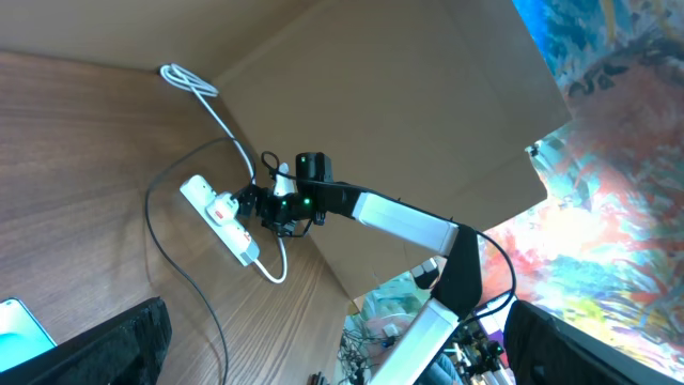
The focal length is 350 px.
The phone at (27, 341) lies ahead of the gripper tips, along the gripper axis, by 16.1 cm.
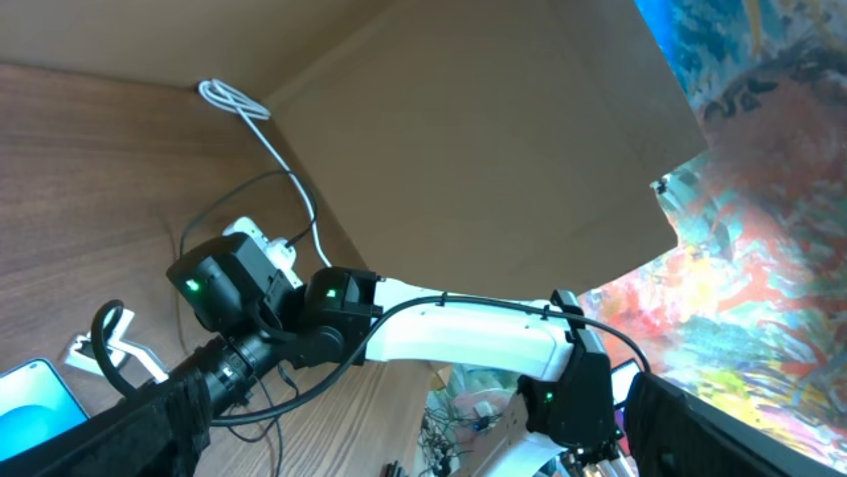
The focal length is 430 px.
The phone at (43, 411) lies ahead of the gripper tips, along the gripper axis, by 17.4 cm.
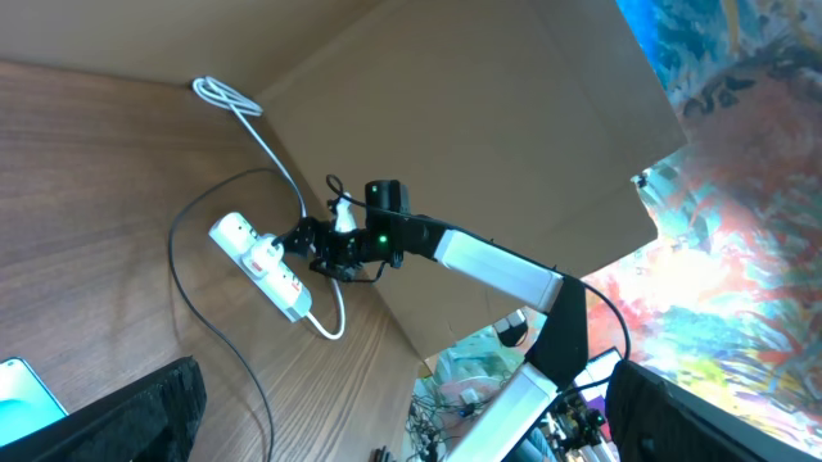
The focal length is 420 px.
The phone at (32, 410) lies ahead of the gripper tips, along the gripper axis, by 16.1 cm.
